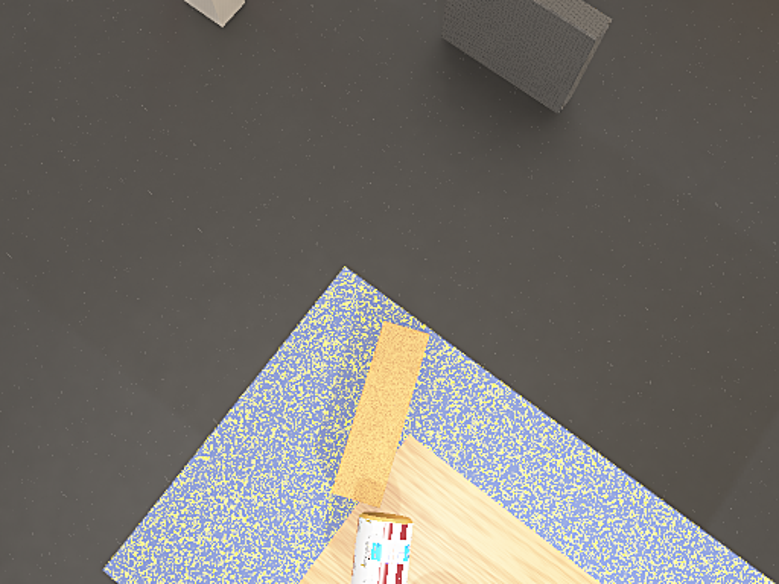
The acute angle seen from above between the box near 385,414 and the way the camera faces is 16 degrees.
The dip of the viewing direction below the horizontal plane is 77 degrees.
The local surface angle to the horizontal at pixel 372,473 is 0 degrees.
